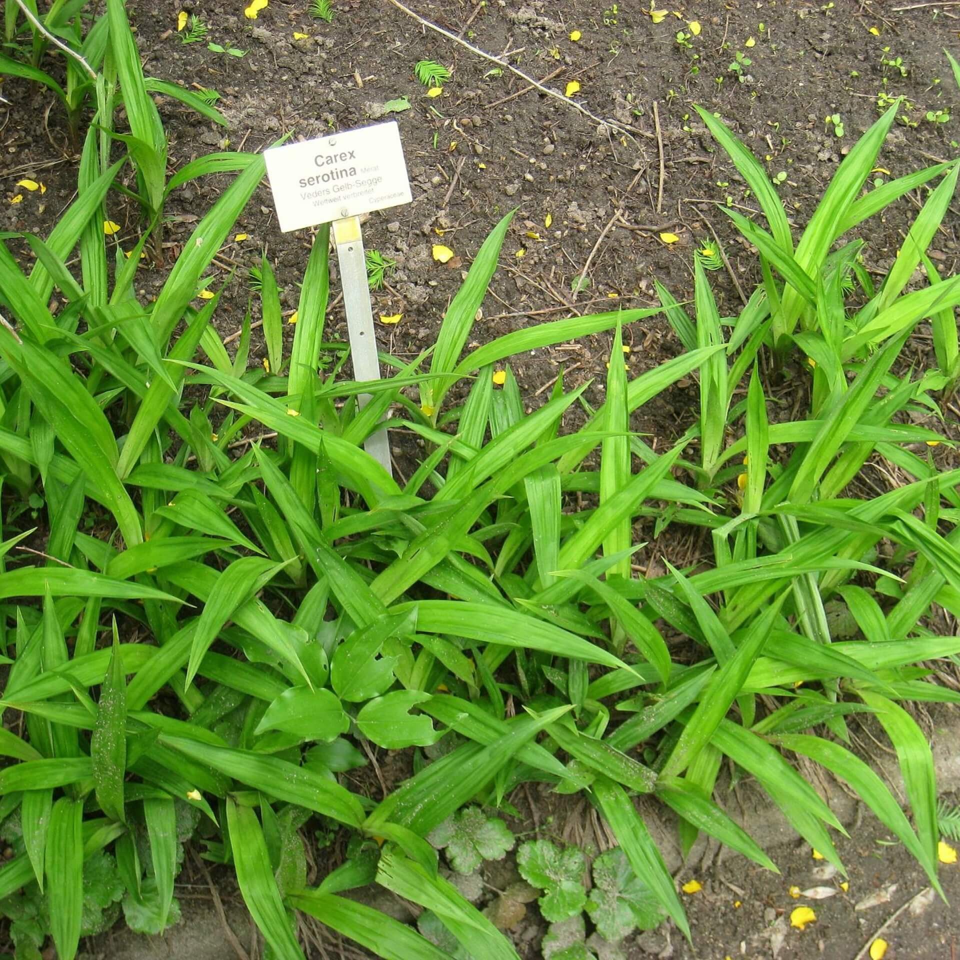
Any idea how wide the metal label stake at (x=342, y=201) is? I need it in metres. 0.093
